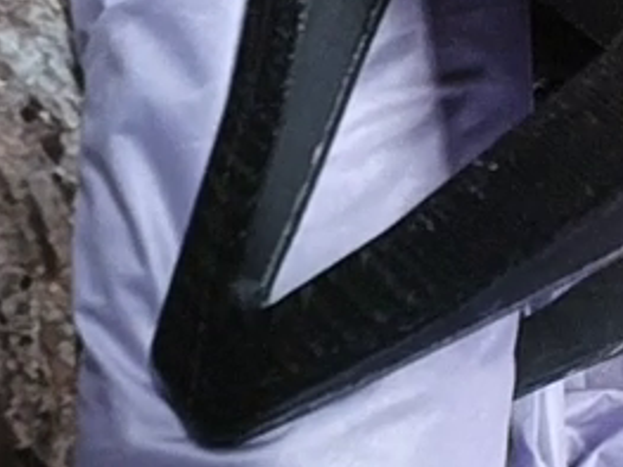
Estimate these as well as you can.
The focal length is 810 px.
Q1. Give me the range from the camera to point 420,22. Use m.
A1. Approx. 0.088 m

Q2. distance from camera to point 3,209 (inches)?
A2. Approx. 4.7 in

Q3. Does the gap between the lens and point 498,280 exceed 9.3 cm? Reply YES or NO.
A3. NO

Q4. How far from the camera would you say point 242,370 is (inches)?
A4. Approx. 3.2 in

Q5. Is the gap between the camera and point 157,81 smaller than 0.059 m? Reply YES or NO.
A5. NO

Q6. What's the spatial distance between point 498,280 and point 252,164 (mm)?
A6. Approx. 29 mm

